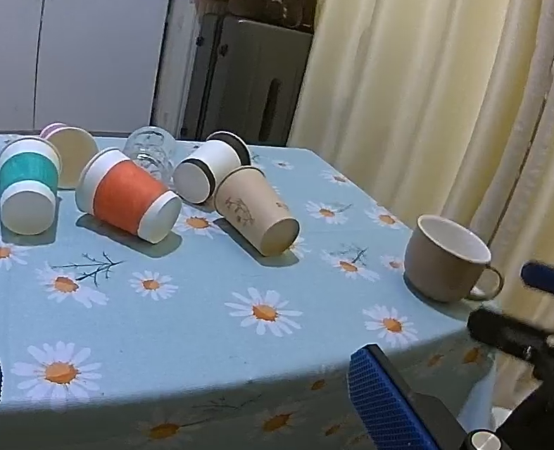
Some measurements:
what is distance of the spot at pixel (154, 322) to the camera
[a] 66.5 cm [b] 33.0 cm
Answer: b
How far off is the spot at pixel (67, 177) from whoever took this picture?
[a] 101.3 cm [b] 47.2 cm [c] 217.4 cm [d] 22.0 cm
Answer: b
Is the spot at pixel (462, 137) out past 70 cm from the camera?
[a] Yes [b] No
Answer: a
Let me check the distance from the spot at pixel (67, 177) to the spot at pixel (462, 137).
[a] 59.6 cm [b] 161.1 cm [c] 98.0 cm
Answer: c
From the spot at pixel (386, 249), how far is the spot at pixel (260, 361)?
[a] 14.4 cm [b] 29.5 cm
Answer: b
